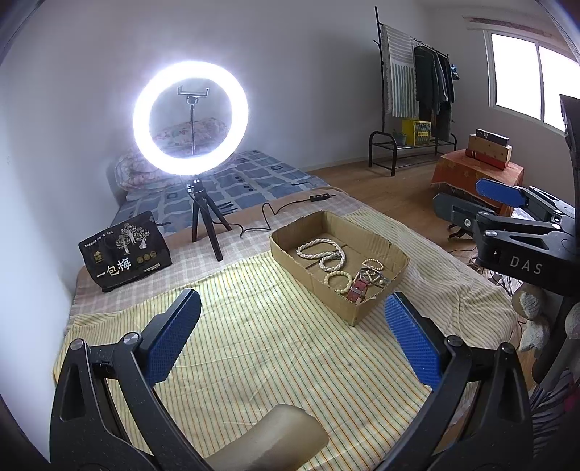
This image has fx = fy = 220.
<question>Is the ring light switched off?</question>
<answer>No, it's lit.</answer>
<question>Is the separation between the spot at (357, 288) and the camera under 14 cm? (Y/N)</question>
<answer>N</answer>
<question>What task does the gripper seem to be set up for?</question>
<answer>It seems to be set up for handling or sorting small items, such as the beaded strands, on a cloth-covered surface.</answer>
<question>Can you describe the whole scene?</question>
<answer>A bedroom-like space has a striped yellowish cloth spread out in the foreground, with an open cardboard box of beaded strands and a black packet near it. A glowing ring light stands on a small tripod, with bedding behind it and a clothes rack against the far wall. Black gripper parts with blue pads frame the bottom, and more black and blue equipment is at the right by a bright window.</answer>
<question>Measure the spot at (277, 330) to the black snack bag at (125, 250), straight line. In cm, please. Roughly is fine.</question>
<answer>42</answer>
